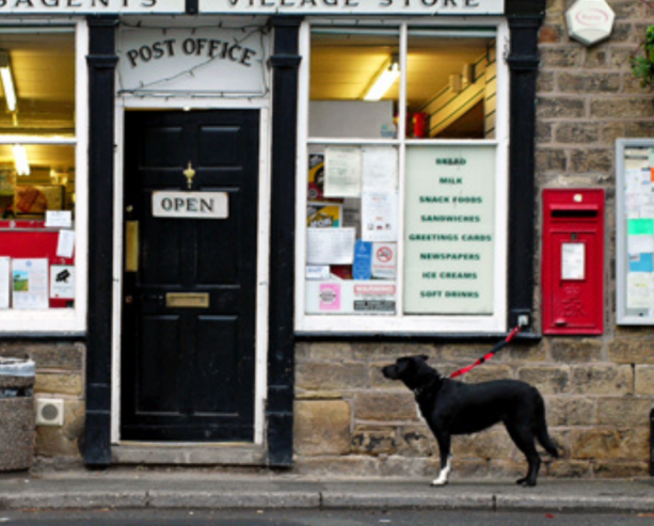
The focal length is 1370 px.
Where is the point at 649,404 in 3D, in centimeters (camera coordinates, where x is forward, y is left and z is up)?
(1071, -248, -109)

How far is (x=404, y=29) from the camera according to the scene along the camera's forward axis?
10748 mm

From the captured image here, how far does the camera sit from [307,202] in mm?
10695

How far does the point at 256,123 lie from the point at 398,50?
1252 millimetres

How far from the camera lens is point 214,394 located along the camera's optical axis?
10816mm

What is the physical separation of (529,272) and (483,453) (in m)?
1.44

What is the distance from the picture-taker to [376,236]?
424 inches

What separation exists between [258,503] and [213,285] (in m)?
2.05

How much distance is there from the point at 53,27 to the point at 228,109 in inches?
59.2

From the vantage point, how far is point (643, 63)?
10.4m

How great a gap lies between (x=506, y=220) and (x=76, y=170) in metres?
3.36

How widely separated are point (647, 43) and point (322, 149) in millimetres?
2559

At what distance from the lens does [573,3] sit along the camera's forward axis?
35.1 feet

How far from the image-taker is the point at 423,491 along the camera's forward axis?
32.3ft

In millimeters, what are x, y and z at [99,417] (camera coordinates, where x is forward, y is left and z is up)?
(10283, 1719, -1172)

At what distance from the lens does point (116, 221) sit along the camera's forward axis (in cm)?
1055

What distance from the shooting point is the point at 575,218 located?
419 inches

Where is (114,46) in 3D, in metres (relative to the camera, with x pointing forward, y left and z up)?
(10.48, 1.64, 1.67)
